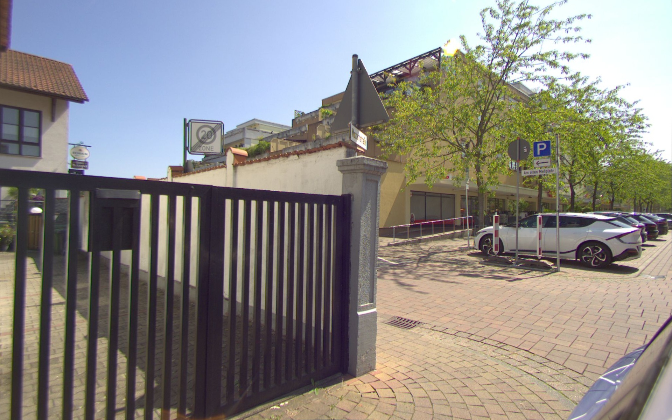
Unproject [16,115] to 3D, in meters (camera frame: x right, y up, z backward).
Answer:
(-14.98, 4.14, -16.55)

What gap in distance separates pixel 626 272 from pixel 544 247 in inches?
84.7

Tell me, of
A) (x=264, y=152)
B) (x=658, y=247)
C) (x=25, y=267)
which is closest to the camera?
(x=25, y=267)

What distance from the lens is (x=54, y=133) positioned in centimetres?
1717

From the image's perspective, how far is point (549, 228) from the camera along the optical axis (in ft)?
35.5

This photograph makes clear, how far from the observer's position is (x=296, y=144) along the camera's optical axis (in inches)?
906

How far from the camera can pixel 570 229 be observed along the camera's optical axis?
34.1 ft

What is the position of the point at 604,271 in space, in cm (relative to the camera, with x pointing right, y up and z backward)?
(706, -164, -900)

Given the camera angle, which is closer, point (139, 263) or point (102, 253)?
point (139, 263)

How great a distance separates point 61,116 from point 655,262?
2549 centimetres

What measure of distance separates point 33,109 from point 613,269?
23918mm

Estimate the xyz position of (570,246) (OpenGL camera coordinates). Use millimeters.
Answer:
(7117, -1149, -10335)

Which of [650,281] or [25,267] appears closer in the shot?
[650,281]

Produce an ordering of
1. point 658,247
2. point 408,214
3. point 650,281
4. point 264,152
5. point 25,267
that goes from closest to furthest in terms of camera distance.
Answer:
point 650,281, point 25,267, point 658,247, point 408,214, point 264,152

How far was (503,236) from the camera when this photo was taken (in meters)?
11.8

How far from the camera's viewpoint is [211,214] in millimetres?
2281

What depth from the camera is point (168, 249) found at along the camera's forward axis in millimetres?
6632

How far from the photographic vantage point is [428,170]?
60.0 ft

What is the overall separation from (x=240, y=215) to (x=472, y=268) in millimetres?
8312

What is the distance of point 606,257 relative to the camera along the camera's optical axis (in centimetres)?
968

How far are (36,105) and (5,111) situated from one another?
124cm

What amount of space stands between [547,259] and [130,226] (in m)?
12.4

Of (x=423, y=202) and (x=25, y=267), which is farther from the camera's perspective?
(x=423, y=202)
